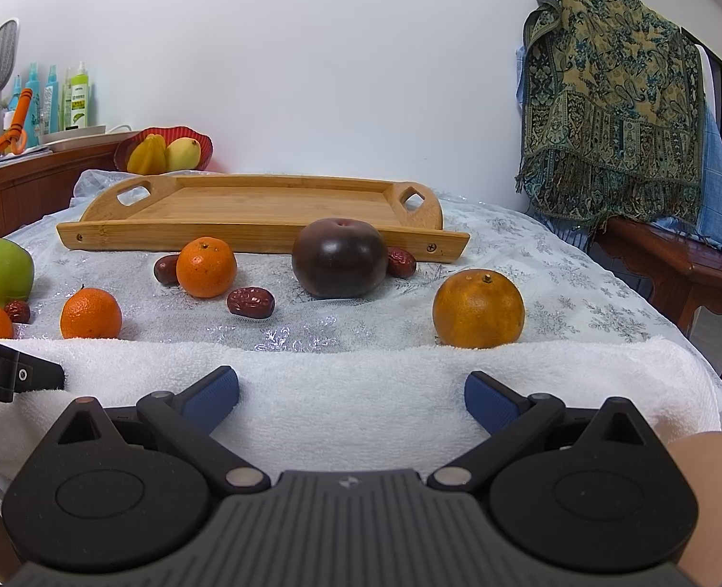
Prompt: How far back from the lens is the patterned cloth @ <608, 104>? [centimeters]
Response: 58.1 cm or so.

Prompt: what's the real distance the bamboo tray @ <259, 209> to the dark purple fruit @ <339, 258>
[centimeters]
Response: About 19.3 cm, straight-line.

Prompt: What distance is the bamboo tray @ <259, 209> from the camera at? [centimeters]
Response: Somewhere near 36.9 cm.

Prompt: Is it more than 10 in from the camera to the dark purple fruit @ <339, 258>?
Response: no

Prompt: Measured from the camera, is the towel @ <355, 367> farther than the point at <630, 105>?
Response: no

